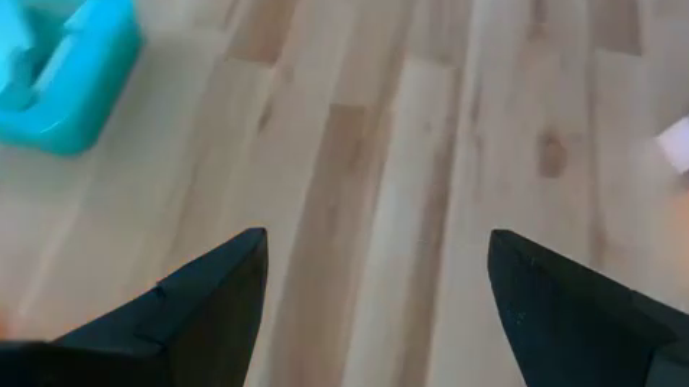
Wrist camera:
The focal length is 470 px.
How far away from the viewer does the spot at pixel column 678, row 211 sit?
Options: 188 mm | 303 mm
303 mm
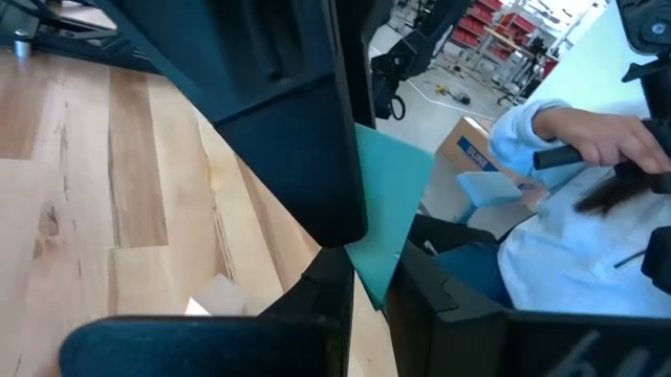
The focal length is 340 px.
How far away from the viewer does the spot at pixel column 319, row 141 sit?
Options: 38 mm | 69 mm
69 mm
